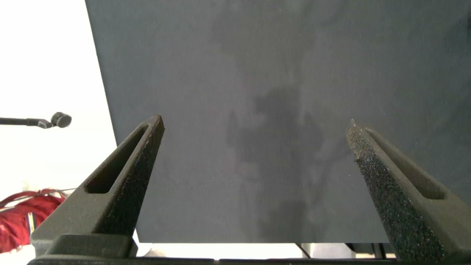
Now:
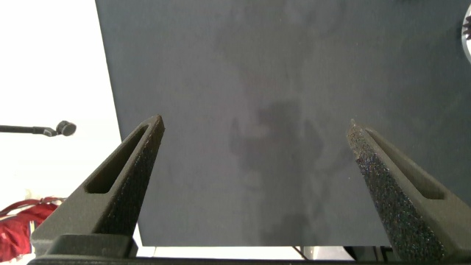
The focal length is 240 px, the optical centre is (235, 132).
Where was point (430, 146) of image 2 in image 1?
[433, 143]
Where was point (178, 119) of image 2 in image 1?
[173, 114]
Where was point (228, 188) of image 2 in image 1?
[225, 184]
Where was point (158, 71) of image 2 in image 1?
[151, 63]
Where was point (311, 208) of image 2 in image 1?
[310, 205]
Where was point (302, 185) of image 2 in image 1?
[301, 182]
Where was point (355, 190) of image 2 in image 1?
[355, 187]
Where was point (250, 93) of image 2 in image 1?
[248, 87]
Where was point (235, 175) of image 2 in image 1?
[233, 172]
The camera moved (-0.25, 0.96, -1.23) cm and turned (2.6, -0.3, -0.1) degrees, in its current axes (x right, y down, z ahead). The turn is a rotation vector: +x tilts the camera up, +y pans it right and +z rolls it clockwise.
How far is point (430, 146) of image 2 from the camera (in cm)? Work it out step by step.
Same point in image 1: (433, 143)
Lens distortion: small
Corrected for the turn = (433, 143) rotated by (-2.6, 0.3, 0.1) degrees = (436, 154)
Shift in y = 154 − 146 = 8 px, too small to triangulate
Estimated depth ≈ 31.9 cm
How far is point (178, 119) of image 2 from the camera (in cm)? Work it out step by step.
Same point in image 1: (173, 114)
Lens distortion: small
Corrected for the turn = (173, 114) rotated by (-2.6, 0.3, 0.1) degrees = (175, 125)
Shift in y = 125 − 119 = 6 px, too small to triangulate
Estimated depth ≈ 37.5 cm
